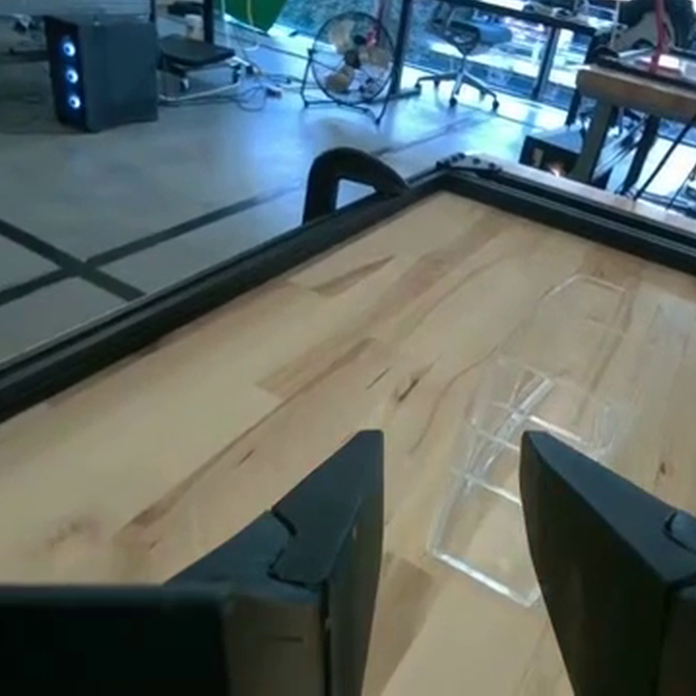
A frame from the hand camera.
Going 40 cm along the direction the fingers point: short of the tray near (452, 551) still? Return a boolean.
False
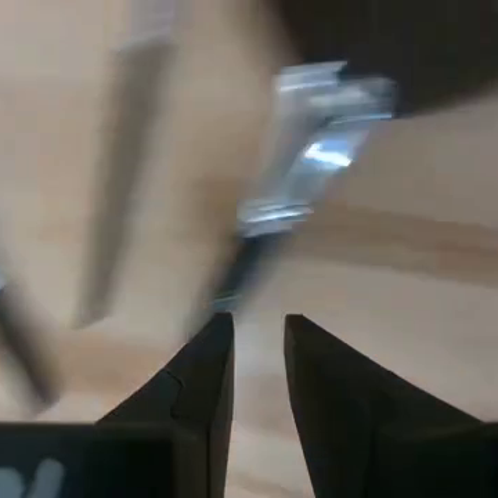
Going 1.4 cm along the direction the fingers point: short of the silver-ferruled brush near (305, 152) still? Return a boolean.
True
